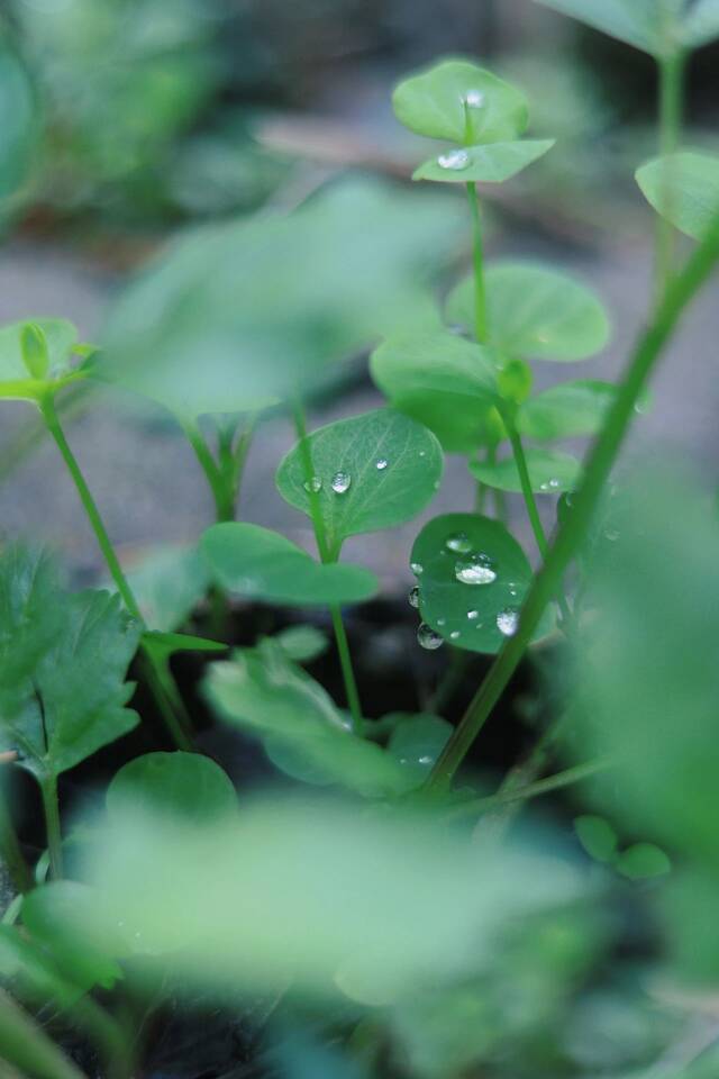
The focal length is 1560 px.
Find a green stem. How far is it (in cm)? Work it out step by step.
Position in the image: (478, 266)
Edge pixels: (473, 183), (482, 344)
Size in the image = √((482 - 473)² + (344 - 183)²) = 161 px
Real size ≈ 1.8 cm
Depth = focal length × real size / size in the image = 1560 × 1.8 / 161 = 17.4 cm
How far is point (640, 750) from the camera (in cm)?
9.8
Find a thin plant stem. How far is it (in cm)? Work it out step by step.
Position in the image: (325, 559)
Edge pixels: (296, 401), (358, 732)
Size in the image = √((358 - 296)² + (732 - 401)²) = 337 px
Real size ≈ 3.4 cm
Depth = focal length × real size / size in the image = 1560 × 3.4 / 337 = 15.7 cm
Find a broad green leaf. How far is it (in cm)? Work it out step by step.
Position in the image: (276, 298)
Edge pixels: (98, 375), (458, 220)
Size in the image = √((458 - 98)² + (375 - 220)²) = 392 px
Real size ≈ 2.5 cm
Depth = focal length × real size / size in the image = 1560 × 2.5 / 392 = 9.9 cm
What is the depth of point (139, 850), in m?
0.103
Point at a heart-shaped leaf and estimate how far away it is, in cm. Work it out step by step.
Position in the image: (280, 569)
Edge pixels: (201, 544), (372, 594)
Size in the image = √((372 - 201)² + (594 - 544)²) = 178 px
Real size ≈ 1.6 cm
Depth = focal length × real size / size in the image = 1560 × 1.6 / 178 = 14.0 cm
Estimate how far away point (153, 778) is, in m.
0.151
